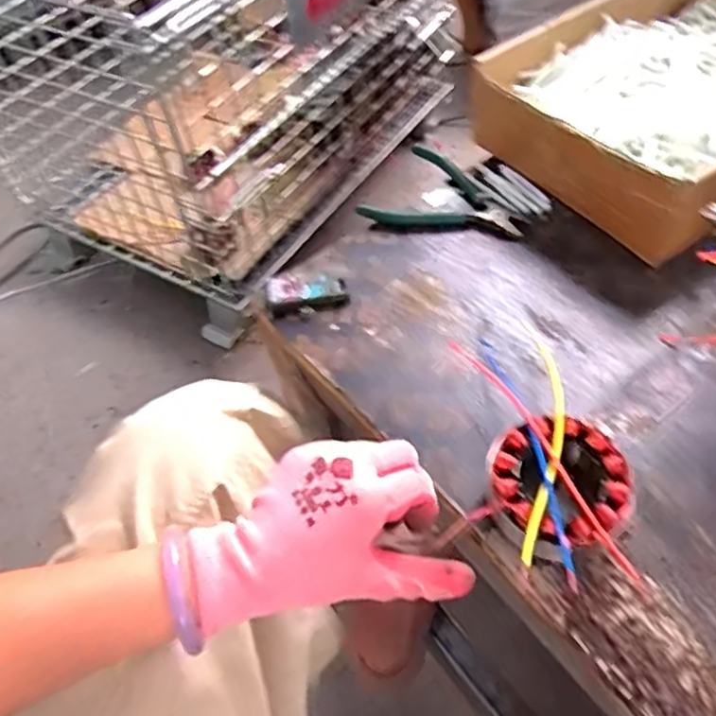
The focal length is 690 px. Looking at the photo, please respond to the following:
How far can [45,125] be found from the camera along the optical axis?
1311 mm

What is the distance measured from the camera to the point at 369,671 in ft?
2.538

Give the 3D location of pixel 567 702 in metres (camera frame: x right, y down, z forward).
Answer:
(0.255, 0.414, 0.851)

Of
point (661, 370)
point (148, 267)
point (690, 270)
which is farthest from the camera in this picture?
point (148, 267)

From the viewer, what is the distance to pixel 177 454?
46.0 centimetres

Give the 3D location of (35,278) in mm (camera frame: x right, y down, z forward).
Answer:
(-681, -172, 1483)

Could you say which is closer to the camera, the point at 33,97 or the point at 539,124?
the point at 539,124

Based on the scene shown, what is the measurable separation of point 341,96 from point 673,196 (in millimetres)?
817

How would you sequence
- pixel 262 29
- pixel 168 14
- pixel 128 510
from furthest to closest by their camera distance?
pixel 262 29 > pixel 168 14 > pixel 128 510

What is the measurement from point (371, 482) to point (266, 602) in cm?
8.4

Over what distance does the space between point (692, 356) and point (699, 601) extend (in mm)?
182

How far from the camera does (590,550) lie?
423 mm

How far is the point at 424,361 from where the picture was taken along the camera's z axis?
0.529m

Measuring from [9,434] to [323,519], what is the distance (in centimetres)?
105.5

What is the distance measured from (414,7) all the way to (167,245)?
0.649 meters

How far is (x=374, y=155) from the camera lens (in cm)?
138.0

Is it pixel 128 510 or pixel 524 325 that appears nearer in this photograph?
pixel 128 510

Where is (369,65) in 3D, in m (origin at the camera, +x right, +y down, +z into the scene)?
(0.021, -0.539, 1.228)

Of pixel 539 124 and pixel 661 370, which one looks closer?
pixel 661 370

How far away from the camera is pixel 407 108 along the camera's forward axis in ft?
4.613

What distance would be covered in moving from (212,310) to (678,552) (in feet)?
3.165

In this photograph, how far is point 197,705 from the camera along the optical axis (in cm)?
42.8

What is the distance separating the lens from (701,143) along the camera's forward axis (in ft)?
1.778
